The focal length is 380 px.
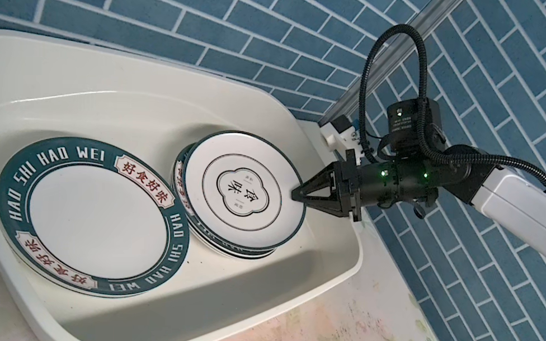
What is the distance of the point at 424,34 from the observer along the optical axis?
0.82 m

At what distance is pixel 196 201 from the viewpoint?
1.671 feet

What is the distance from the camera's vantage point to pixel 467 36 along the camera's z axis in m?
0.76

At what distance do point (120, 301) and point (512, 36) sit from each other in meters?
0.77

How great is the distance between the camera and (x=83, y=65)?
1.519 feet

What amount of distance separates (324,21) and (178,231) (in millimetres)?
432

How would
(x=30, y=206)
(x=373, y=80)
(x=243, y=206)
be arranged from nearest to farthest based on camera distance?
1. (x=30, y=206)
2. (x=243, y=206)
3. (x=373, y=80)

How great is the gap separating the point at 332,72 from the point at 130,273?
57.8cm

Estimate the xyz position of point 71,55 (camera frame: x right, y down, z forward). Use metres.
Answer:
(-0.203, -0.103, 0.449)

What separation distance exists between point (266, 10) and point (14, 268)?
470 mm

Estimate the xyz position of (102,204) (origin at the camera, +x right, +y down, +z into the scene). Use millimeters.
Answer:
(-180, 39, 429)

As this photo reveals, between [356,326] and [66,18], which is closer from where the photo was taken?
[66,18]

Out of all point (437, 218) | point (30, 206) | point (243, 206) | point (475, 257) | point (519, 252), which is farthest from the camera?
point (437, 218)

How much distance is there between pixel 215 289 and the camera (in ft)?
1.53

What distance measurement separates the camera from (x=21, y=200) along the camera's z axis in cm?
37.9

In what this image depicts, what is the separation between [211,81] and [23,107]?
0.22 meters

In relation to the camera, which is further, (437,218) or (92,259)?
(437,218)

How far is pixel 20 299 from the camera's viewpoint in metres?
0.27

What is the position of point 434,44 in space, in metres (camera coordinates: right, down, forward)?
(0.335, -0.234, 0.807)

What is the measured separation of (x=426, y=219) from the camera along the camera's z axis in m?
0.82

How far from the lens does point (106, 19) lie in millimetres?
518

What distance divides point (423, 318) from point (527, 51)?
0.52m

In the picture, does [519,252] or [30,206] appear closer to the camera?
[30,206]
